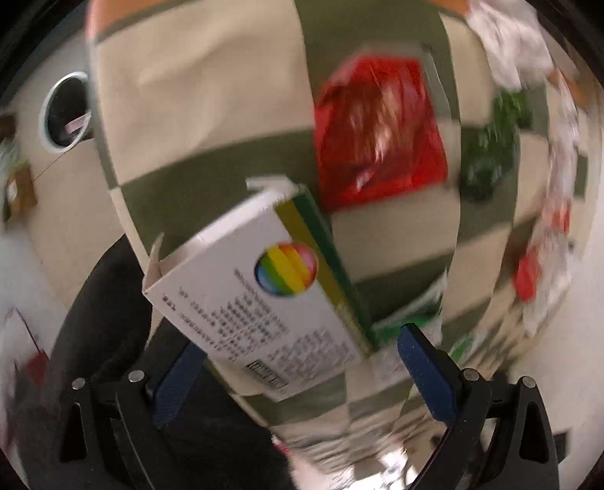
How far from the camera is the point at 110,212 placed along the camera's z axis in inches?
27.54

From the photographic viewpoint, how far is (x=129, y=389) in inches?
1.94

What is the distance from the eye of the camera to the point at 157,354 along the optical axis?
6.7cm

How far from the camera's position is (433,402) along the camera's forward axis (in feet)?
0.208
